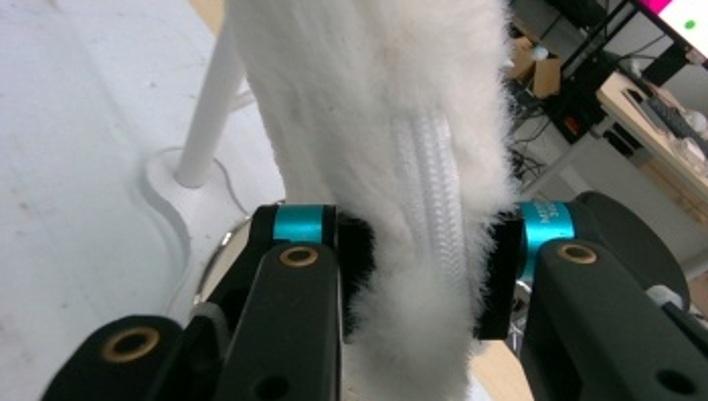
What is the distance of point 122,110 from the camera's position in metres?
0.34

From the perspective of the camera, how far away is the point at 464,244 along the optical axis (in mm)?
91

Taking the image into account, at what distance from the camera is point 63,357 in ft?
0.75

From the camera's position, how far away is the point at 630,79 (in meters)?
1.24

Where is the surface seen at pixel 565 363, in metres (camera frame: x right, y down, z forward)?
(0.034, 0.026, 0.068)

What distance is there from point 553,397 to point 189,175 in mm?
280

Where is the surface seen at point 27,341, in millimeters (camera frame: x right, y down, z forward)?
(-164, 71, 226)

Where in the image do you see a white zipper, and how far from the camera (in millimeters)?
(435, 235), 90 millimeters

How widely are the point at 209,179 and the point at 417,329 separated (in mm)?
264

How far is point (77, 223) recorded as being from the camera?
0.902 feet

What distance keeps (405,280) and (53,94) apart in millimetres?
338

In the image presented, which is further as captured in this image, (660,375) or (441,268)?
(441,268)

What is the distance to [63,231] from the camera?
268mm

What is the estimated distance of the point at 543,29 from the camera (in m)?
2.58

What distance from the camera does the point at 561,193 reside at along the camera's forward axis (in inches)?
77.72

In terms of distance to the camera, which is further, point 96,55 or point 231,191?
point 96,55
